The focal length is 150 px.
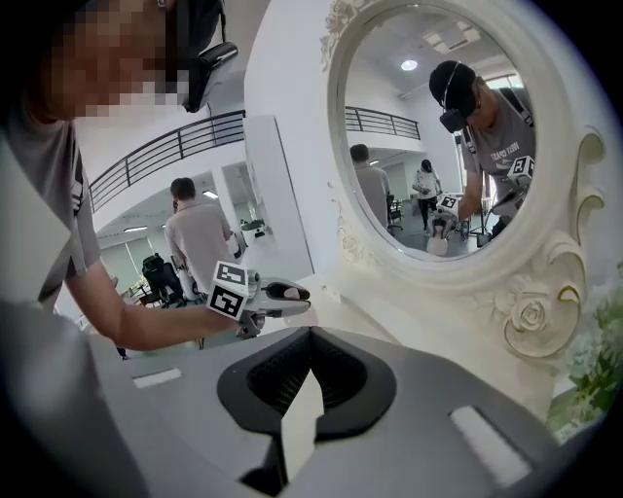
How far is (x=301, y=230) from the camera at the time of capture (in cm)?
123.7

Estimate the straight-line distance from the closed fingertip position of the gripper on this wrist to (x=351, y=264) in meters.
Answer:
0.55

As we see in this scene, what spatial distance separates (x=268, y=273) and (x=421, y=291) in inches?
45.46

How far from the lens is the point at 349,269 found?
640 mm

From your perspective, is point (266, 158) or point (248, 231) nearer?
point (266, 158)

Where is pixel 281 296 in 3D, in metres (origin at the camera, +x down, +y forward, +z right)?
(0.102, 0.316, -0.067)

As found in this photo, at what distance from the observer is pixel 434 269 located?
280mm

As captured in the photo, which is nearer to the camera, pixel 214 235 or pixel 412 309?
pixel 412 309

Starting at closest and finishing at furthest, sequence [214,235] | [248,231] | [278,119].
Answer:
1. [278,119]
2. [214,235]
3. [248,231]

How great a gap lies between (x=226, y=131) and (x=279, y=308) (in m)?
3.78

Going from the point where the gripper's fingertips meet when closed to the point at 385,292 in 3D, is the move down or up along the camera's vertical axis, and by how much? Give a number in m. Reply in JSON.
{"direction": "down", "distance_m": 0.085}

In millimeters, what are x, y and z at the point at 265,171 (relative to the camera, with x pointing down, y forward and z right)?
(-600, 1012, -355)

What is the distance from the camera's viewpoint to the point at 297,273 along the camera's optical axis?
4.426ft

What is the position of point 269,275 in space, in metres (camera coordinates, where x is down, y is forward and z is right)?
(0.223, 1.264, -0.379)

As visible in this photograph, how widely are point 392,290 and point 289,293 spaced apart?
32.0 cm

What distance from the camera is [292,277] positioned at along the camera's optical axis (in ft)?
4.41

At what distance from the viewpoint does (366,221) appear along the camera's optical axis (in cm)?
45.6

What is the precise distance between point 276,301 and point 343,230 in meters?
0.39

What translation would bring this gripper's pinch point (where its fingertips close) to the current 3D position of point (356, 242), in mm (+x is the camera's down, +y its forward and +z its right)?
(-82, 421, 171)

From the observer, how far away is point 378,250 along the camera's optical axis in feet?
1.45

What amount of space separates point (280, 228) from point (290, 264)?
333 mm

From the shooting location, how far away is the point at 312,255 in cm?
128.4

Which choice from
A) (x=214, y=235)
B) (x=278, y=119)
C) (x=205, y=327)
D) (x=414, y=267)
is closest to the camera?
(x=205, y=327)

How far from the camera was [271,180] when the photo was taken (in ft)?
3.43

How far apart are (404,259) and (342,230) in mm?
272

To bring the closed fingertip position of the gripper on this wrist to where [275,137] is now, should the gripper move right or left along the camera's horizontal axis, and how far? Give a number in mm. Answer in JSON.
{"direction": "left", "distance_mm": 269}

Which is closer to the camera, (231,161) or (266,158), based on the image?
(266,158)
